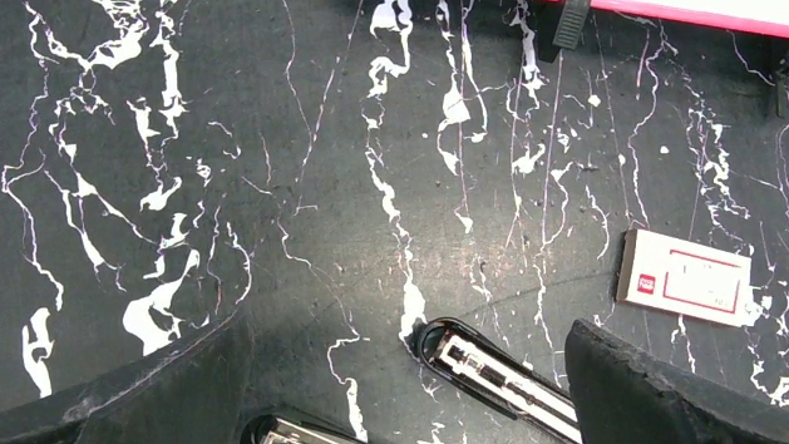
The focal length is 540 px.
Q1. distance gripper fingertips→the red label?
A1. 7.2 in

